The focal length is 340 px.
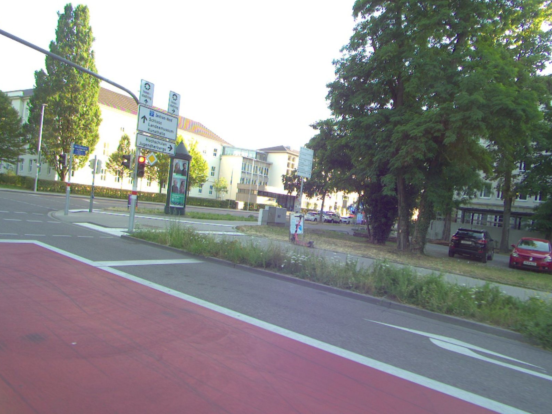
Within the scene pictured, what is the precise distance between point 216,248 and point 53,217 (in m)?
10.5

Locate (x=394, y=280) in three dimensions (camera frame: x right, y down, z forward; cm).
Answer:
(265, 159, 747)

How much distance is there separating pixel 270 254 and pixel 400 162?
24.3 ft

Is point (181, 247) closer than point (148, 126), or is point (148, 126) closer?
point (181, 247)

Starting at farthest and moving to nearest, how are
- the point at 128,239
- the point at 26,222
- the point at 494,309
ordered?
the point at 26,222, the point at 128,239, the point at 494,309

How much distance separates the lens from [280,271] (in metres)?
8.69

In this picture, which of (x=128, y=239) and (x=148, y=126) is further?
(x=148, y=126)

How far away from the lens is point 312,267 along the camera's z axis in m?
8.52

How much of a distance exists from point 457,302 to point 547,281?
8.42m

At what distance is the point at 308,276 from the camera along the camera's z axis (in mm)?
8127

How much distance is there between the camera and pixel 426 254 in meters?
18.4

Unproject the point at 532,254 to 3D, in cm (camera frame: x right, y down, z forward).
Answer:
(1221, 215, 1561)

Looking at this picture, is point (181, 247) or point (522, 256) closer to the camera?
point (181, 247)

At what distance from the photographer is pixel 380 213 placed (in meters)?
20.9

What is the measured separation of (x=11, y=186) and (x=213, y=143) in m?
42.4

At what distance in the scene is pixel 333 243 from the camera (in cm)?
1616

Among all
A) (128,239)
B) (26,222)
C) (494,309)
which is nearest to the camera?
(494,309)

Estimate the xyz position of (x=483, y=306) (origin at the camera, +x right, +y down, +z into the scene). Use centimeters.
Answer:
(408, 188, 647)

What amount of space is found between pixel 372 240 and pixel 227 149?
63372 millimetres

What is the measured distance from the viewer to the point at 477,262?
56.4 feet

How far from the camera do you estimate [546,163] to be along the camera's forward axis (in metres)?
26.2

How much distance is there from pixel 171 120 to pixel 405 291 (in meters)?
11.9

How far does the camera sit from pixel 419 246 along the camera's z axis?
1603 centimetres
